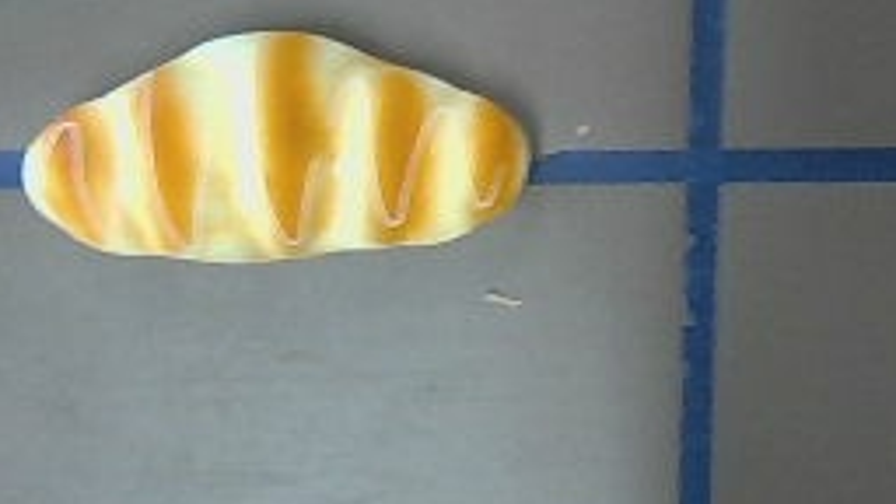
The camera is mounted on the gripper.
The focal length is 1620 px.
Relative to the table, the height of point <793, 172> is zero centimetres.
